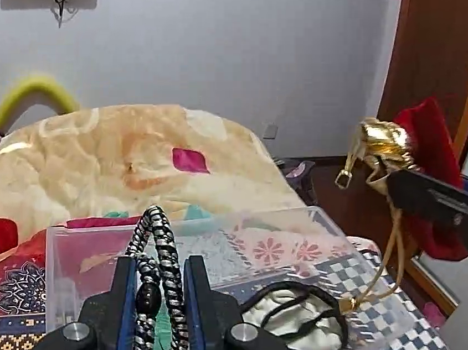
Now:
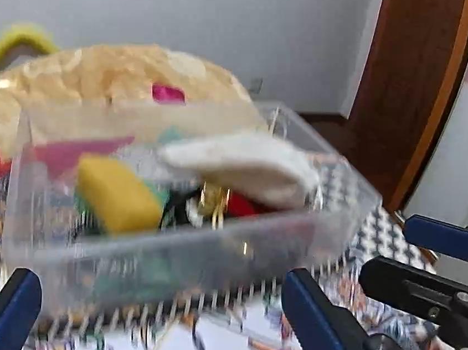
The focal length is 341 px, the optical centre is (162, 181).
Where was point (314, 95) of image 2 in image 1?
[331, 139]
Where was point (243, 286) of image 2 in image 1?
out of view
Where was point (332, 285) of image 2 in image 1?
out of view
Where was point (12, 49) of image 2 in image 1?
[26, 97]
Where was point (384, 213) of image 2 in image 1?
[411, 302]
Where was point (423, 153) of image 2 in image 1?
hidden
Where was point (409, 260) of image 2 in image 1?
out of view
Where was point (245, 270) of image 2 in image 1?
out of view
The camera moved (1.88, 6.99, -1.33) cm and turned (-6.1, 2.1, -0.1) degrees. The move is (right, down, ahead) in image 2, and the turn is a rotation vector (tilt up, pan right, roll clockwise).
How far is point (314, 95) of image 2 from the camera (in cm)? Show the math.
Match in image 1: (331, 139)
Lens distortion: too large to triangulate
Depth by eye ≈ 212.3 cm
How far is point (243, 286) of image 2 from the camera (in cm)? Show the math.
Match in image 1: out of view, so can't triangulate
Depth by eye ≈ 24.0 cm
